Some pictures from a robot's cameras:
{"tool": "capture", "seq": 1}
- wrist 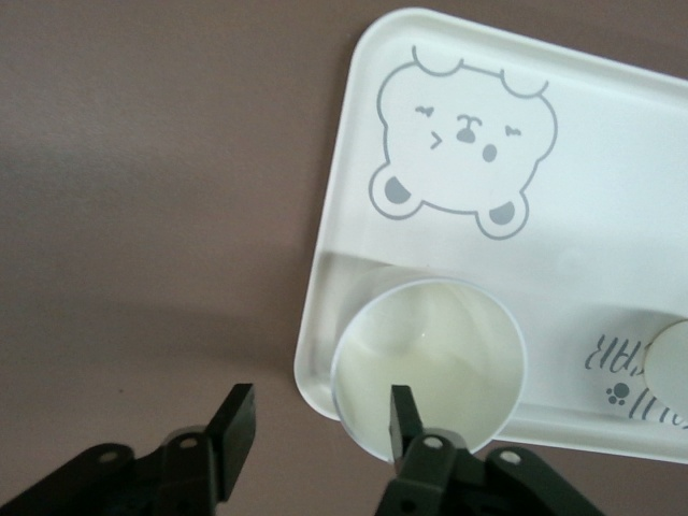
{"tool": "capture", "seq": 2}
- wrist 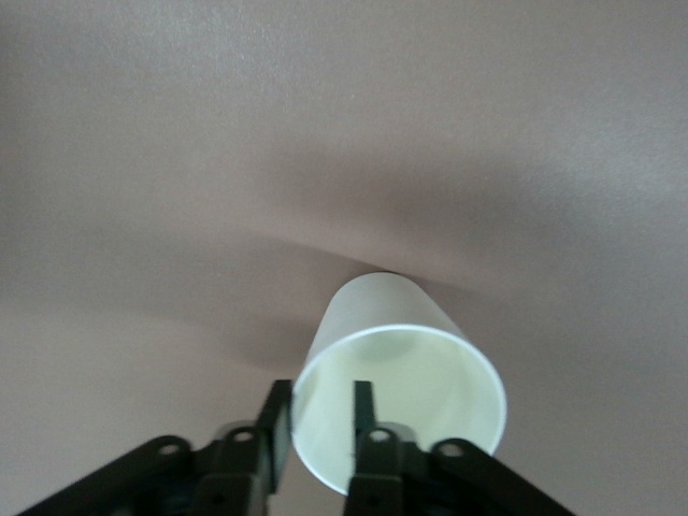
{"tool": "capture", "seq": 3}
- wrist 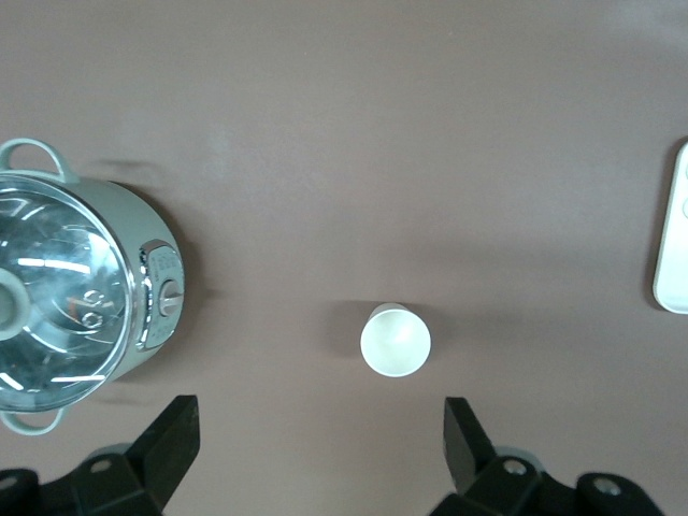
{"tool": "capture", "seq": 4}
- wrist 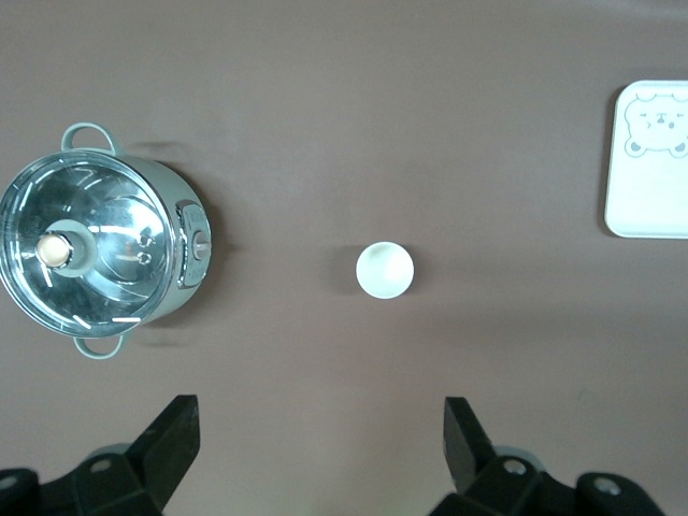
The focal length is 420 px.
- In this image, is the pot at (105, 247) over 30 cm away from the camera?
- yes
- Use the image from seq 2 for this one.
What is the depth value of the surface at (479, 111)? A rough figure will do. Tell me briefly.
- It's about 19 cm away.
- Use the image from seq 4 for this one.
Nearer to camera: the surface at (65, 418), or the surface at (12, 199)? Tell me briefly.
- The nearer one is the surface at (12, 199).
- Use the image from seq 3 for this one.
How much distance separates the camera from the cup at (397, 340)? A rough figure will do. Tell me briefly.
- Somewhere near 47 cm.
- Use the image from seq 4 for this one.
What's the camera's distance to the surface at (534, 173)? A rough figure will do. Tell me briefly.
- Looks like 62 cm.
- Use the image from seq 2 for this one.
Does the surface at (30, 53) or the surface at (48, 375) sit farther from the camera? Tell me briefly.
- The surface at (48, 375).
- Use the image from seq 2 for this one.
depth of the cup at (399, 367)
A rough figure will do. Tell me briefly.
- The camera is 22 cm from the cup at (399, 367).
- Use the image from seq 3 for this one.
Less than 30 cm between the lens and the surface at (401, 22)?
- no
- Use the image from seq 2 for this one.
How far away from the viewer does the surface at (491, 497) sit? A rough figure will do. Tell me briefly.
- About 9 cm from the camera.
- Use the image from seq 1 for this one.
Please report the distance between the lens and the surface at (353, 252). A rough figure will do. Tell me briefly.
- It's 23 cm away.
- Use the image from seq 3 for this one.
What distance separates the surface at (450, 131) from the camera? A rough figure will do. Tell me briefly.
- Somewhere near 51 cm.
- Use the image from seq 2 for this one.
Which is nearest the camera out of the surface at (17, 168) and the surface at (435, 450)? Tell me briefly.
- Closer: the surface at (435, 450)
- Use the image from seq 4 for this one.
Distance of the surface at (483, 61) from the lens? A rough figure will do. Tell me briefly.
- 60 cm, roughly.
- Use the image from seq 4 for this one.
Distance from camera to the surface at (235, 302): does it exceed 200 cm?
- no
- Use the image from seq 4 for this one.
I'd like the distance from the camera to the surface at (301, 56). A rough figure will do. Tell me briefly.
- Depth: 61 cm.
